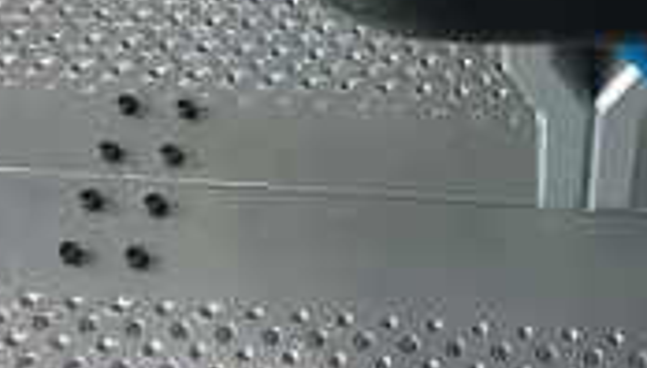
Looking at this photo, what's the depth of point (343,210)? 543 mm.
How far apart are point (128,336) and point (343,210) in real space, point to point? 111 mm.
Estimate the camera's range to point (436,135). 566 mm.
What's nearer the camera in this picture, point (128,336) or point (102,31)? Point (128,336).
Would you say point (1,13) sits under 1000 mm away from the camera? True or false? True.
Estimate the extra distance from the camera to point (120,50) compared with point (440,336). 128 mm.
